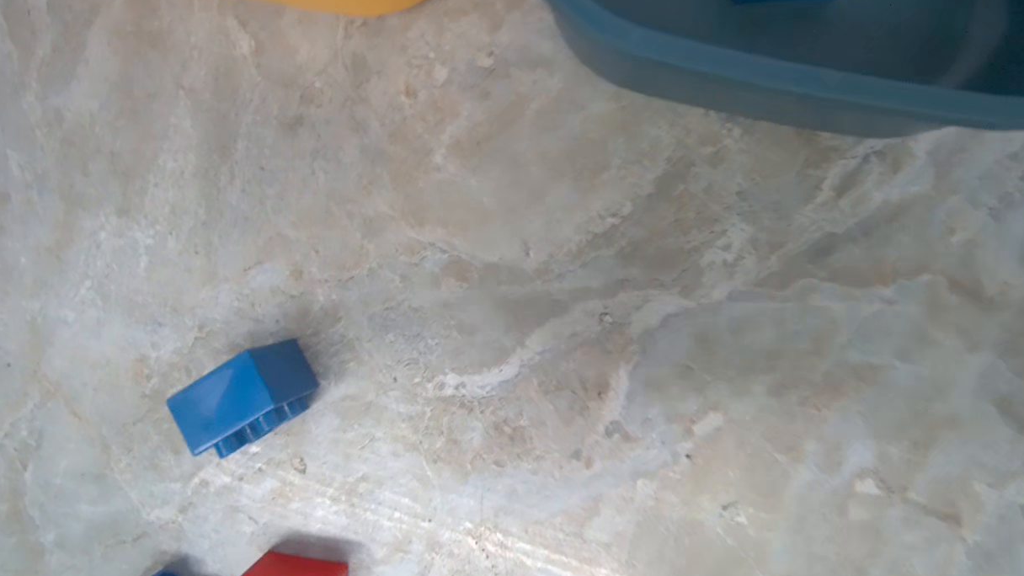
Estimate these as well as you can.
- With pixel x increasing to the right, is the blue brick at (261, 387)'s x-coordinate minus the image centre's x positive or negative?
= negative
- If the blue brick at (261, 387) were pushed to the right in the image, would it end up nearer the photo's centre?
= yes
